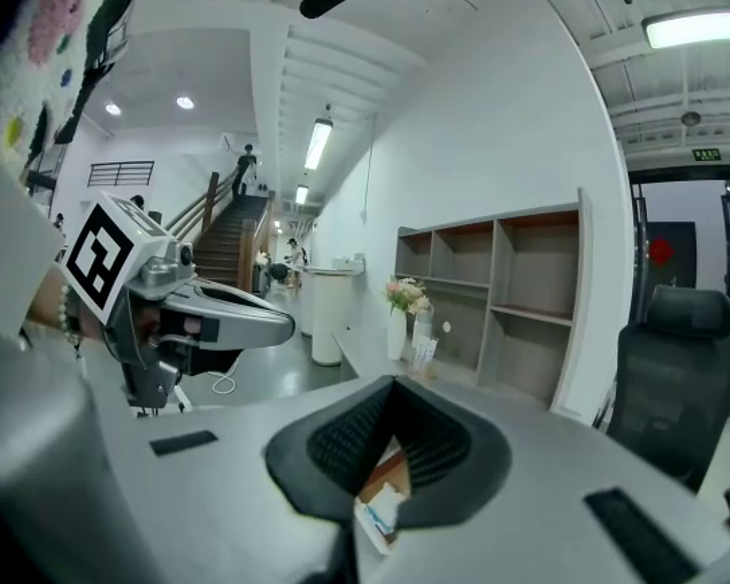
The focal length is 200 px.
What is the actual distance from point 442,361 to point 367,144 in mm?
2398

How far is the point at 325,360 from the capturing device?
5.143 feet

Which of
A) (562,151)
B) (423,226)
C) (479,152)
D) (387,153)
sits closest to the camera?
(562,151)

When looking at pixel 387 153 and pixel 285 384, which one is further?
pixel 387 153

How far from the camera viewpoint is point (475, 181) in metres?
0.708

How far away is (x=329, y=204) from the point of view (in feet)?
12.175

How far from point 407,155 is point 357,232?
3.257 ft

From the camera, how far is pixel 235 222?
13.887 feet

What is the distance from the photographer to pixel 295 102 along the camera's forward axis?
5.853 ft

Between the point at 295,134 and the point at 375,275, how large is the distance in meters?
2.543

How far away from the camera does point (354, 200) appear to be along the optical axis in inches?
89.20

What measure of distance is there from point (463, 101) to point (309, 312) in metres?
2.106

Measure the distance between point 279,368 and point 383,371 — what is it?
1.085 m

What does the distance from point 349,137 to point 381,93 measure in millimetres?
984

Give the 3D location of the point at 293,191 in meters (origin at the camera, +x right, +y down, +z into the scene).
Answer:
(-1.681, -2.250, 4.245)

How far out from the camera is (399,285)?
74.3 cm

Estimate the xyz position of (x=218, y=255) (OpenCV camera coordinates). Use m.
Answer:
(-2.703, -0.619, 3.339)

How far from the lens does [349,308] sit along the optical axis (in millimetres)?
1638

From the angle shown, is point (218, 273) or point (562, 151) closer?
point (562, 151)

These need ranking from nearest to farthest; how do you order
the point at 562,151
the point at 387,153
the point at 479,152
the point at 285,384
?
the point at 562,151
the point at 479,152
the point at 285,384
the point at 387,153

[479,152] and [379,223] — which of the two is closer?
[479,152]

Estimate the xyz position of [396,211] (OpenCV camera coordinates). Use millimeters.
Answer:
(215, -571, 1354)

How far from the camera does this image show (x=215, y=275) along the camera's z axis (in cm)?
299.1
